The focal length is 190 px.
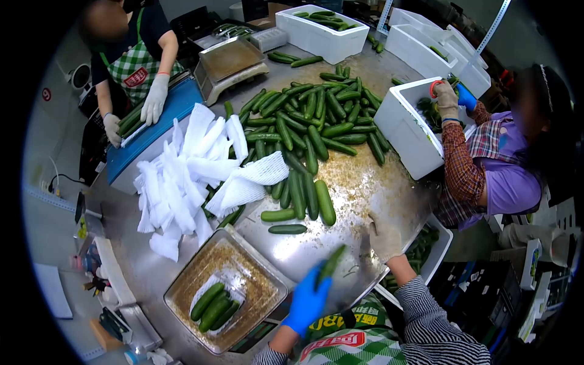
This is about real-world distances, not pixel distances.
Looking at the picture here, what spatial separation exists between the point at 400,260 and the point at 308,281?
0.753 feet

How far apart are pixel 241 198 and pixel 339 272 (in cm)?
37.1

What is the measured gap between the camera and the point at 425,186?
62.4cm

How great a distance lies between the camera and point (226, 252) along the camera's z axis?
0.420m

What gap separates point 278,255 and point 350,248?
8.60 inches

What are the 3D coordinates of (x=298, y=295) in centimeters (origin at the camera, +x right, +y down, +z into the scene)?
(-1.1, 20.9, 30.7)

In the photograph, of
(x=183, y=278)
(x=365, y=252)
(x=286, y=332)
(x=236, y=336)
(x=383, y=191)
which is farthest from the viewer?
(x=383, y=191)

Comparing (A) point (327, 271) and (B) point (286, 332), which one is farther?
(A) point (327, 271)

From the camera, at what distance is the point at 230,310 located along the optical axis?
343 millimetres

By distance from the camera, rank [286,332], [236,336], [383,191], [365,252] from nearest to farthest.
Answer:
[286,332] < [236,336] < [365,252] < [383,191]

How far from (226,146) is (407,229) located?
0.674 m

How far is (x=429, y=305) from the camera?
0.915ft

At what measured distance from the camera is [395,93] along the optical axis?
503 mm

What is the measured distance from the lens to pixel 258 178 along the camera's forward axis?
52.5 centimetres

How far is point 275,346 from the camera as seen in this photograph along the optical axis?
0.242 metres

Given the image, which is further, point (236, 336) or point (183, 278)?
point (183, 278)

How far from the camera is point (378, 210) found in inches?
22.80

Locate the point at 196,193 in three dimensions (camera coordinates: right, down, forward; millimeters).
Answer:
(-285, 24, 433)

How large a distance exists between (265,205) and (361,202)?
0.307 m

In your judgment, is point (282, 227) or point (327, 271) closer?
point (327, 271)

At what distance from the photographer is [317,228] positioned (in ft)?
1.816

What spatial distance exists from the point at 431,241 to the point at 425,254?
0.084m

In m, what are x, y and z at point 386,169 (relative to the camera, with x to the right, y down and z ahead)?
(0.297, -0.053, 0.631)
